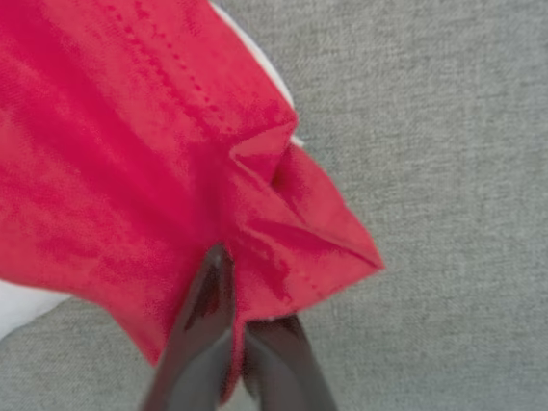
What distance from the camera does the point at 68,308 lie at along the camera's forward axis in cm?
13.1

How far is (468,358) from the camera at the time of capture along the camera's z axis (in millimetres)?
147

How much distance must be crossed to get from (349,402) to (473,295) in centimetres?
5.0

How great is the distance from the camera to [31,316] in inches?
4.95

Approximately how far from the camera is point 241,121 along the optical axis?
4.06 inches

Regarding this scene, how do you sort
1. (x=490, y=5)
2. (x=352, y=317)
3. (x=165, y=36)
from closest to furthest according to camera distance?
(x=165, y=36) → (x=490, y=5) → (x=352, y=317)

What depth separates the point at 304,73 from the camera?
11.9cm

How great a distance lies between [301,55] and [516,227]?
0.243ft

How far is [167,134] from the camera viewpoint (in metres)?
0.10

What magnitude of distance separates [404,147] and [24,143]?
92 mm

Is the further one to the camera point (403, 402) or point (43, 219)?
point (403, 402)

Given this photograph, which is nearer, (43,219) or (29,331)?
(43,219)

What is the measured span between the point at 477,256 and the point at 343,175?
45 mm

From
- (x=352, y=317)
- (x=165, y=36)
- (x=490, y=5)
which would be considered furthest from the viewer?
(x=352, y=317)

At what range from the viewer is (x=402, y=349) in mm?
145

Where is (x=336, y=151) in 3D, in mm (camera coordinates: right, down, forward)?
(16, -14, 123)

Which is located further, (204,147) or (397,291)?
(397,291)

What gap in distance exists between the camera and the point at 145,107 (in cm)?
9.9

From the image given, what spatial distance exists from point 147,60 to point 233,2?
0.03m

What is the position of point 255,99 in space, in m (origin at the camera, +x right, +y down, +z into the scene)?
(-0.004, -0.023, 0.104)

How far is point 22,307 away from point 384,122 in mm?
107

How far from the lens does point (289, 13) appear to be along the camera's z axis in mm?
115

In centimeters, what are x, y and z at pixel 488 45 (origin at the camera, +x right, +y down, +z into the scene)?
(5.1, -3.9, 12.0)
